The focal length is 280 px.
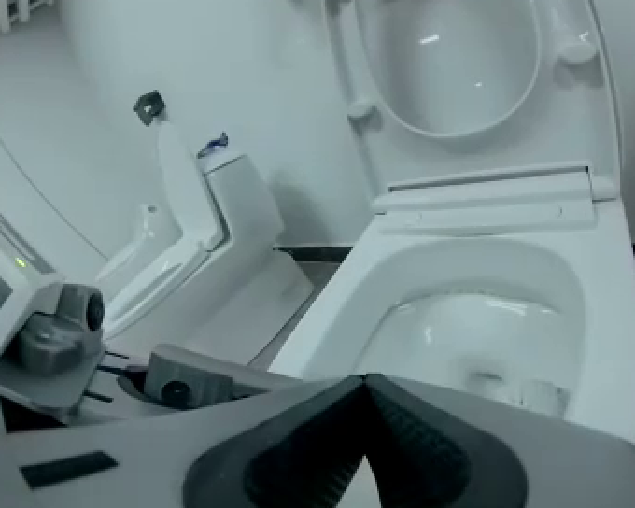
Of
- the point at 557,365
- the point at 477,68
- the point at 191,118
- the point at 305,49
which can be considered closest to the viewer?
the point at 557,365

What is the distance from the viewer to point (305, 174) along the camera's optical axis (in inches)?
41.47

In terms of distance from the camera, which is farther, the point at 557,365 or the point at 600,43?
the point at 557,365

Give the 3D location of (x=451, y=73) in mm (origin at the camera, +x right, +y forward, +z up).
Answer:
(187, 333, 265)

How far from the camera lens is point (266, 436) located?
0.07 metres

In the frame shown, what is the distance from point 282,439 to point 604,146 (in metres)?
0.41

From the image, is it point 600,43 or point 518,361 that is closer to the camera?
point 600,43

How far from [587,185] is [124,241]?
9.008 ft

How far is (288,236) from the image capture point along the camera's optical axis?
4.549 ft

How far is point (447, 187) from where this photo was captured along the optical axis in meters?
0.39

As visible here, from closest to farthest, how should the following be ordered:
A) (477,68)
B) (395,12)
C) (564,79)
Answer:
(564,79)
(477,68)
(395,12)

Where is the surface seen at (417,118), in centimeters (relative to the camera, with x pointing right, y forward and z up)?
(14.9, 38.7, 21.0)

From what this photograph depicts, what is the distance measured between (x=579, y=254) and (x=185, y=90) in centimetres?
150.0

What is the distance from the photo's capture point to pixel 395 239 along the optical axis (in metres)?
0.41

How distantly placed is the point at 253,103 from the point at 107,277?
1.32 meters

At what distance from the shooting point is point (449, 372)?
42.2 centimetres

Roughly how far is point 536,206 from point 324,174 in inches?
31.03

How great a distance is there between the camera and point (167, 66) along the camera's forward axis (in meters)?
1.13

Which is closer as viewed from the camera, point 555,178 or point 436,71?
point 555,178

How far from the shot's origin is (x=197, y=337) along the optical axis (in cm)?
91.4

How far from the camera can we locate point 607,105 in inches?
7.39

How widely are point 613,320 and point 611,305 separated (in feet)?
0.06

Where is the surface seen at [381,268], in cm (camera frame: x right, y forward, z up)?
(9.0, 39.0, -2.0)
